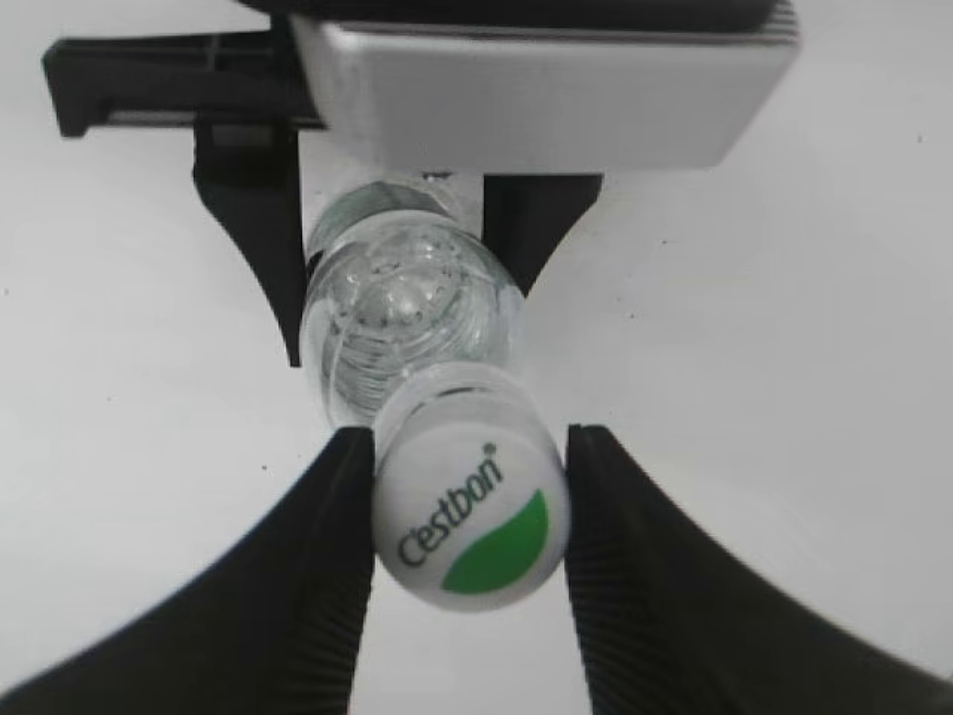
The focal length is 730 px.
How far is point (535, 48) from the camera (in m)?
0.096
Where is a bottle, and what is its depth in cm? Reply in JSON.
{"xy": [411, 309], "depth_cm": 16.5}
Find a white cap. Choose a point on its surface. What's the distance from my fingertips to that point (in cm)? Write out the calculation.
Where the fingertips would meet: pixel (473, 483), depth ≈ 12.1 cm
White cap: pixel (471, 495), depth ≈ 10.8 cm
Ahead = object depth − fingertip depth = 10.8 − 12.1 = -1.3 cm
Right of the fingertips ≈ 0.0 cm
Down from the fingertips ≈ -0.1 cm
Total distance = √(ahead² + right² + down²) = √((-1.3)² + 0.0² + (-0.1)²) = 1.3 cm
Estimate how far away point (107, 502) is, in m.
0.290
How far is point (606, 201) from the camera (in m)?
0.290
